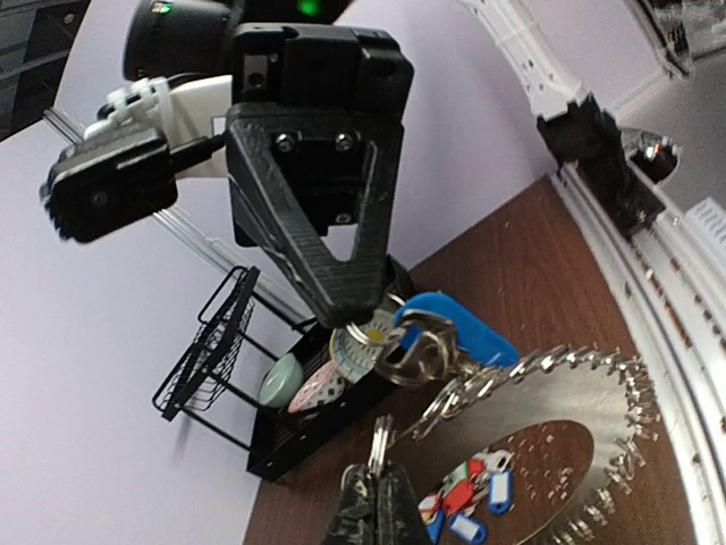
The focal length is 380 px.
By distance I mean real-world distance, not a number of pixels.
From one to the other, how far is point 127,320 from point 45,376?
21.2cm

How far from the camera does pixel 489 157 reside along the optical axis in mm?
634

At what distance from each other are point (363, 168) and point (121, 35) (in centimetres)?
82.8

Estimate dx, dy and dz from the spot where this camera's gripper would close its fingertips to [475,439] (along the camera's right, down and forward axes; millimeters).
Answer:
(30, -5, 12)

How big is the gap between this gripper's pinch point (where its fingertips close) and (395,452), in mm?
9

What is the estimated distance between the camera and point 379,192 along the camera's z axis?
121 mm

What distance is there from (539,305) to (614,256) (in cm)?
11.3

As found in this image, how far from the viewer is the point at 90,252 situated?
2.170 feet

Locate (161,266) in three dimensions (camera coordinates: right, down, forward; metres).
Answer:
(-0.489, -0.039, 0.787)

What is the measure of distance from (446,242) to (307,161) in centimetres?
65.6

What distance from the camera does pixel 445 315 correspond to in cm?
10.7

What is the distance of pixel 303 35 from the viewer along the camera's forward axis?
112mm

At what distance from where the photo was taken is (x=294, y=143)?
12.1 cm

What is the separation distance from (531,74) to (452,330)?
1.287 ft

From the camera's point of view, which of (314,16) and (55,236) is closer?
(314,16)

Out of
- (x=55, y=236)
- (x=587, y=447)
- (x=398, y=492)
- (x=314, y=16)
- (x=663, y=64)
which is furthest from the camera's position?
(x=55, y=236)

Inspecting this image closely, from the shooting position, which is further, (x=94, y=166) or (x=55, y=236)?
(x=55, y=236)

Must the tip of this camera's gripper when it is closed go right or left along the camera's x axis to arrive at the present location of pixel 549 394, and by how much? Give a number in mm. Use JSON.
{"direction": "right", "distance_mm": 54}

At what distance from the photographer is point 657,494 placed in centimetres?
20.6

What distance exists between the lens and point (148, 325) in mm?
694

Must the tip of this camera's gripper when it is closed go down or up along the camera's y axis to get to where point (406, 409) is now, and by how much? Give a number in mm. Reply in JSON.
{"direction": "down", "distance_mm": 123}

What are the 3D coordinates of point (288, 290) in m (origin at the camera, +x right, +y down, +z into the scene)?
(-0.220, 0.017, 0.968)

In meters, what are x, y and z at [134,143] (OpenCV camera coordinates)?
(-0.086, -0.050, 0.112)

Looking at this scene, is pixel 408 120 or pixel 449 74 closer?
pixel 449 74

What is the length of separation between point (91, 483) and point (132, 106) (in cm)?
64.8

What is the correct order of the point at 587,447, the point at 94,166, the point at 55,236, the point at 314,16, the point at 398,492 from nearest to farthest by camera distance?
the point at 398,492
the point at 94,166
the point at 314,16
the point at 587,447
the point at 55,236

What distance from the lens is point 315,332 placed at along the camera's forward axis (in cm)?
80.1
